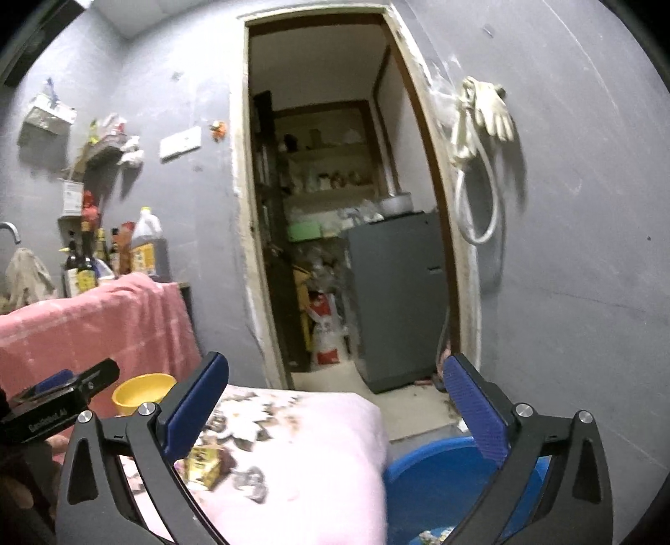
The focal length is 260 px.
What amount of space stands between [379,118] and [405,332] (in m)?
1.69

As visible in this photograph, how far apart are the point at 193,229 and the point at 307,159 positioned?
150.5cm

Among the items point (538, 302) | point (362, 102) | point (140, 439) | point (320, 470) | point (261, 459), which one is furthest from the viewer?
point (362, 102)

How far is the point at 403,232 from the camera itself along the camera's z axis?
115.0 cm

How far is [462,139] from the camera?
0.62 metres

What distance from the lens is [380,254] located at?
3.754 ft

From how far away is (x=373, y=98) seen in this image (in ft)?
5.84

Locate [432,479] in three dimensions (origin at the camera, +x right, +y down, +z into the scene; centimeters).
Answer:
(17.6, 35.2, 32.6)

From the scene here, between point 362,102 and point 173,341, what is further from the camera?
point 362,102

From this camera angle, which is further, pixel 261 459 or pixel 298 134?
pixel 298 134

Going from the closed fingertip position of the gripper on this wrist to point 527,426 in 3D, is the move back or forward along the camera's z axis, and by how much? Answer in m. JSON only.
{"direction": "back", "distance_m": 0.077}

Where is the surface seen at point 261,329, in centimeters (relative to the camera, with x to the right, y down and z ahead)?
(-22.7, 15.8, 79.1)

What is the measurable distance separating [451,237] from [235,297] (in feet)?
2.51

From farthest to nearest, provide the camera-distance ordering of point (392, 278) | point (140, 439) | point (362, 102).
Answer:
point (362, 102) → point (392, 278) → point (140, 439)

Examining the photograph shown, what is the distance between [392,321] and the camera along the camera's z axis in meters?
1.17

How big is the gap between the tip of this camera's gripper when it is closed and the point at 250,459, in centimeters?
25.9

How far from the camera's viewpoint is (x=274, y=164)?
1.55 metres

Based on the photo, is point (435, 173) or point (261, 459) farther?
point (435, 173)

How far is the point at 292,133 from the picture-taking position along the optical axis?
1.95 metres

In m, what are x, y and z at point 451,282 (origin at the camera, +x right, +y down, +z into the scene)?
(0.449, 0.011, 0.899)

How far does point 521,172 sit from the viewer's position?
0.55 meters

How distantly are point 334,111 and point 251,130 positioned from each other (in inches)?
58.55

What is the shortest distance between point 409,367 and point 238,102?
1391 mm

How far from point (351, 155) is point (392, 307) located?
142.6 cm

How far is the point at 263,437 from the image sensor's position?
0.30m

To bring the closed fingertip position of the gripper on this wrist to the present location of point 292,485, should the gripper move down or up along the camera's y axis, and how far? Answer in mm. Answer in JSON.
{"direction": "down", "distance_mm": 188}

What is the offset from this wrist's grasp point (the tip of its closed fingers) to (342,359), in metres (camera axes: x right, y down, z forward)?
(0.070, 0.510, 1.570)
